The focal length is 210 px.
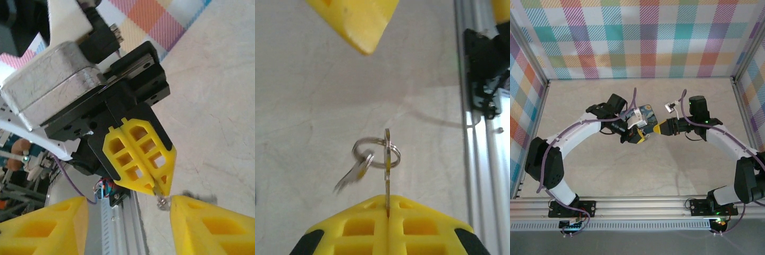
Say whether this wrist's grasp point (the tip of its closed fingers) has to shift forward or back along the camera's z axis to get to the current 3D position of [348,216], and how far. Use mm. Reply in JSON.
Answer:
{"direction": "back", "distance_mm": 22}

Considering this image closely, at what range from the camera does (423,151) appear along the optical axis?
310 millimetres

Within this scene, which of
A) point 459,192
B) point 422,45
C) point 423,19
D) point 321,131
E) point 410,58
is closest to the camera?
point 321,131

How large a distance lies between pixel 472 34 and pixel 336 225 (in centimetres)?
50.4

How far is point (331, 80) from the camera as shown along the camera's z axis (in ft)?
0.98

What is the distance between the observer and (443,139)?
332 mm

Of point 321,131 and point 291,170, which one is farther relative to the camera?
point 321,131

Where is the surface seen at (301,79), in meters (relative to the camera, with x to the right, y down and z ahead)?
(-0.109, -0.066, 0.284)

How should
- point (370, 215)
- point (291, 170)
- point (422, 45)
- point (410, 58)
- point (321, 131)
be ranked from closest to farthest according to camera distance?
point (370, 215)
point (291, 170)
point (321, 131)
point (410, 58)
point (422, 45)

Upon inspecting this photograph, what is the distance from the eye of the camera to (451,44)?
430 millimetres

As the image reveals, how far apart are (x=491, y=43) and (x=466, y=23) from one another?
0.15 metres

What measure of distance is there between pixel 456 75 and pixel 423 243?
0.39 meters

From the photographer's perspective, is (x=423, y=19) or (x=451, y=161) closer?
(x=451, y=161)

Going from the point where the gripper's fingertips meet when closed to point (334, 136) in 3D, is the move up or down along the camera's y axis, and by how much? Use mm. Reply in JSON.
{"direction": "up", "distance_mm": 24}

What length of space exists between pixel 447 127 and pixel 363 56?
18.0cm

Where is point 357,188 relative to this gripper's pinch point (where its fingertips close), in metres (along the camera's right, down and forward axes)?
(-0.034, 0.039, 0.164)

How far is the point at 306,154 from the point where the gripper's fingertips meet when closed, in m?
0.18

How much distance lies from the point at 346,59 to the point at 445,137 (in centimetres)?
19.7

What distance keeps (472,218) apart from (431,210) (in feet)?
0.88

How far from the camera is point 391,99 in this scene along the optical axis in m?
0.32

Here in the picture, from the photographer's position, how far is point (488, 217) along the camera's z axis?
0.31m

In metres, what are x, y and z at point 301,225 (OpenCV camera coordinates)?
(-0.086, 0.105, 0.222)

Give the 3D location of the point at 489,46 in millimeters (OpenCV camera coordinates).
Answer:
(193, -147, 368)

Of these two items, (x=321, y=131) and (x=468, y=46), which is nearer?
(x=321, y=131)

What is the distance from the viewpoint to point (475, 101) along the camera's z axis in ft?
1.24

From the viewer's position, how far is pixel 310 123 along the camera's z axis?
0.872 feet

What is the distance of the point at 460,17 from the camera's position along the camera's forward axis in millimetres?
480
